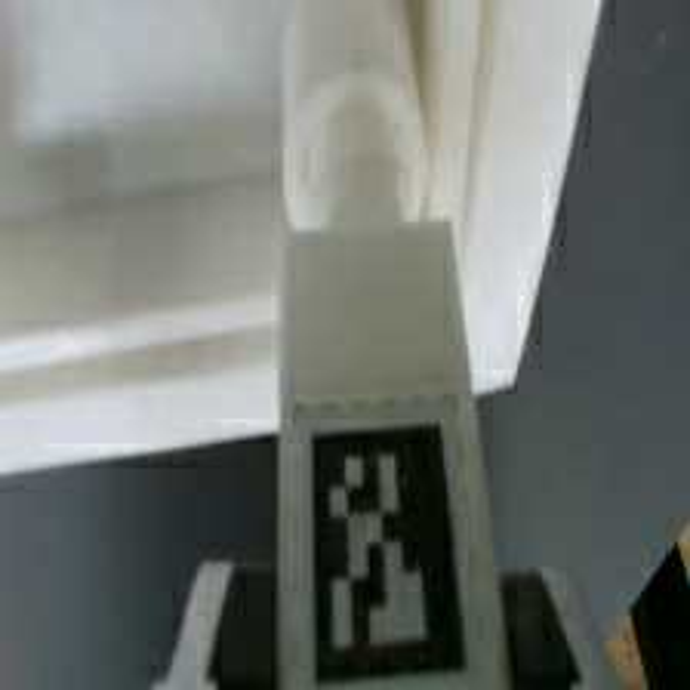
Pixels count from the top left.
Question: How far is the surface at [186, 340] from me, looking through this camera (inches)? Tell me briefly.
Answer: The estimated depth of the surface at [186, 340] from the camera is 5.6 inches.

Question: Please determine how far apart the surface at [525, 164] and the surface at [226, 204] are. Measure in inches. Tell me briefly.
Answer: The distance from the surface at [525, 164] to the surface at [226, 204] is 3.2 inches.

Question: What's the z-distance of the surface at [226, 204] from the camera (inches)? Tell me briefly.
Answer: In camera coordinates, the surface at [226, 204] has a depth of 5.6 inches.

Question: I need to know: is the surface at [161, 155] over 3 inches from the camera? Reply YES or NO.
Answer: YES.

Question: What's the camera depth reading for the surface at [186, 56] (inches)? Tell me briefly.
Answer: The estimated depth of the surface at [186, 56] from the camera is 5.0 inches.

